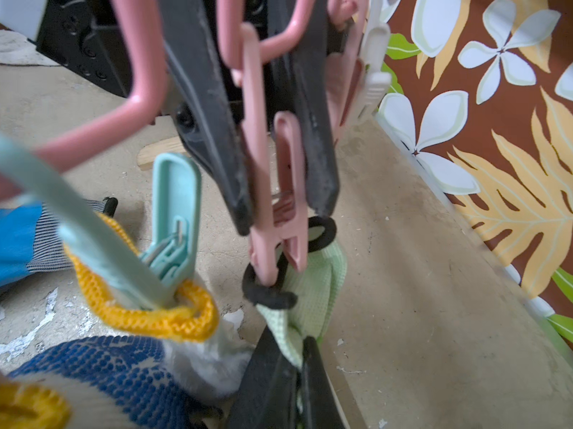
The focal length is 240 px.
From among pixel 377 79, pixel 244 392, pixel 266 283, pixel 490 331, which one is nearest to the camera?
pixel 244 392

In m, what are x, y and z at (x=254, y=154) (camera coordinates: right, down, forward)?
(-0.009, -0.015, 0.066)

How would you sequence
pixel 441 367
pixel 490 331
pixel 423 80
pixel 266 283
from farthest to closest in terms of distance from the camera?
pixel 423 80
pixel 490 331
pixel 441 367
pixel 266 283

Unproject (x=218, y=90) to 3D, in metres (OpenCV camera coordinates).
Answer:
(-0.017, -0.030, 0.064)

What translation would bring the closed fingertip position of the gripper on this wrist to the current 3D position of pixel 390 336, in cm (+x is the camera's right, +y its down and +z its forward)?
(10.7, 7.2, 15.9)

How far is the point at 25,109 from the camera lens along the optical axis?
36.0 cm

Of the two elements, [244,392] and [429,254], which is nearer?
[244,392]

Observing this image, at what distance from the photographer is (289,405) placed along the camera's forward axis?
0.065 m

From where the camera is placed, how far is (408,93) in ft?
1.297

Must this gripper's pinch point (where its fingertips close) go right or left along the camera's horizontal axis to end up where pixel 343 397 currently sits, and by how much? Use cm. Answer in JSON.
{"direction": "right", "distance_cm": 4.9}

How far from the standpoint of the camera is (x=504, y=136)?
28.7 centimetres

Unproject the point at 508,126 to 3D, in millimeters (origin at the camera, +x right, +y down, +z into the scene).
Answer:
(271, -101, 280)

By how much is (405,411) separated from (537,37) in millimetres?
376

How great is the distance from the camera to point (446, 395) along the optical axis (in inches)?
9.16

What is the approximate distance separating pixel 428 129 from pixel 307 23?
1.283 ft

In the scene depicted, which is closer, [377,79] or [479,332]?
[377,79]

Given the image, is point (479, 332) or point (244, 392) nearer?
point (244, 392)

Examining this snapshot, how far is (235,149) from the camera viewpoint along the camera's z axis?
61 millimetres

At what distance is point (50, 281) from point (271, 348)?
29.4cm

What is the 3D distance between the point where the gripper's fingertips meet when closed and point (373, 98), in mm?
120

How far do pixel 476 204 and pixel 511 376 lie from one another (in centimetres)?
20.5

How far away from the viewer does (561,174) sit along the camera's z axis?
249mm

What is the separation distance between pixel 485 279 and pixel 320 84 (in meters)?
0.352

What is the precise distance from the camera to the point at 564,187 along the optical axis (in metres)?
0.250

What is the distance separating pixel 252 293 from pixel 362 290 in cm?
22.0

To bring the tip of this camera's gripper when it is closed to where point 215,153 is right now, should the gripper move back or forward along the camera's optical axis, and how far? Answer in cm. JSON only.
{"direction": "back", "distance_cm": 3.4}

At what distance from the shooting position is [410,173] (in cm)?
37.0
